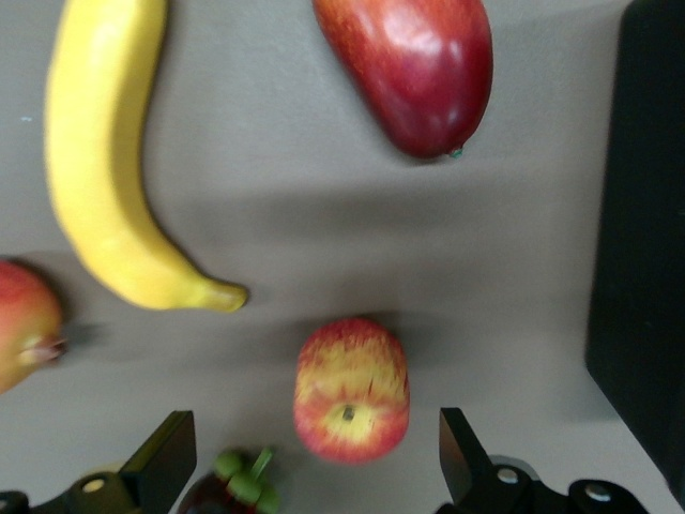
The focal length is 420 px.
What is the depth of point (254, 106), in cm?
22.4
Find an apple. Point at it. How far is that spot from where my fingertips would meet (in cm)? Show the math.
Where the fingertips would meet: at (319, 418), depth ≈ 16.4 cm
Apple: at (350, 406), depth ≈ 21.2 cm
Ahead = object depth - fingertip depth = 21.2 - 16.4 = 4.8 cm
Right of the fingertips ≈ 1.3 cm
Down from the fingertips ≈ 1.2 cm
Straight-line distance = √(ahead² + right² + down²) = √(4.8² + 1.3² + 1.2²) = 5.1 cm
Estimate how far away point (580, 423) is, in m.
0.282
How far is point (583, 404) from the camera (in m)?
0.278
